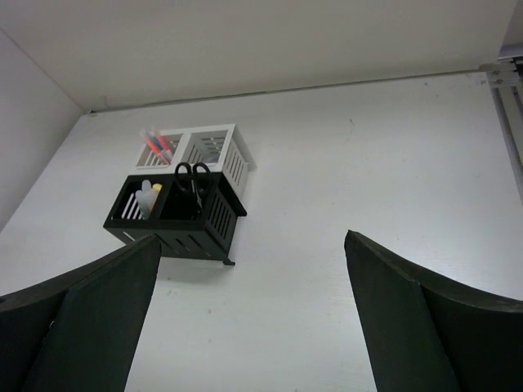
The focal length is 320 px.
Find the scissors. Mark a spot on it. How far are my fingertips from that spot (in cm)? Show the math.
Where the fingertips would meet: at (251, 240), depth ≈ 14.9 cm
Scissors: at (198, 181), depth ≈ 51.3 cm
Forward = object depth − fingertip depth = 51.3 − 14.9 = 36.4 cm
Right of the fingertips ≈ -9.6 cm
Down from the fingertips ≈ -4.5 cm
Total distance = √(forward² + right² + down²) = √(36.4² + (-9.6)² + (-4.5)²) = 37.9 cm
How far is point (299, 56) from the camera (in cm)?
73.3
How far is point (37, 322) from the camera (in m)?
0.07
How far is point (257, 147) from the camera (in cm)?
70.9
